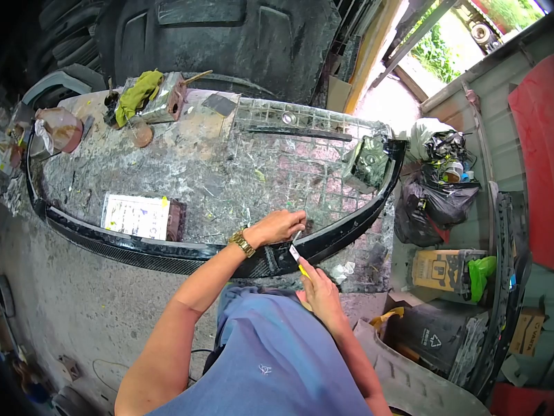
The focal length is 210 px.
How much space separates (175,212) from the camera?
586mm

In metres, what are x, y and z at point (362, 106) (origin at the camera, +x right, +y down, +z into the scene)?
(0.812, -0.999, 1.789)

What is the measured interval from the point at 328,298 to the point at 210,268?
25.4 centimetres

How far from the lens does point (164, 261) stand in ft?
1.582

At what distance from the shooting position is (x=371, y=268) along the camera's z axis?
60.4 cm

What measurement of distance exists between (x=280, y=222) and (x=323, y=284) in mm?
167

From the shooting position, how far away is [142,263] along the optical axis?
1.603ft

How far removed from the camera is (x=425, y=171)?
131.3 centimetres

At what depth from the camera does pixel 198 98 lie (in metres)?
0.673

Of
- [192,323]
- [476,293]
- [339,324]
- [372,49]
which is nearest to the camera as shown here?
[192,323]

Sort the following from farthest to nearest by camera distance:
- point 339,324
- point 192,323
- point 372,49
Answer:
point 372,49
point 339,324
point 192,323

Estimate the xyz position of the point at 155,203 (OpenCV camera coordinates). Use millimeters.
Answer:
(-321, -14, 494)

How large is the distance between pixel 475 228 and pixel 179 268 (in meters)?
1.958

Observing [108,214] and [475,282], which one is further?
[475,282]

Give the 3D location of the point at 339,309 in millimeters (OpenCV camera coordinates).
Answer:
(134, 224, 413)

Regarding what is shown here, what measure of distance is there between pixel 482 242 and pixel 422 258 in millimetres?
557

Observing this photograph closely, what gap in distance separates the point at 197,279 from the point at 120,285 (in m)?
1.388

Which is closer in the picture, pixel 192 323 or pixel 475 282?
pixel 192 323

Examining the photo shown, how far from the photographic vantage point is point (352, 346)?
355mm

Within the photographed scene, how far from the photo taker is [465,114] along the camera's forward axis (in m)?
1.230

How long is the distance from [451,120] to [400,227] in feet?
4.134

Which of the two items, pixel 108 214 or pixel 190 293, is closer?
pixel 190 293

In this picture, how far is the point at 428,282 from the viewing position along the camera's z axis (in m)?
1.260
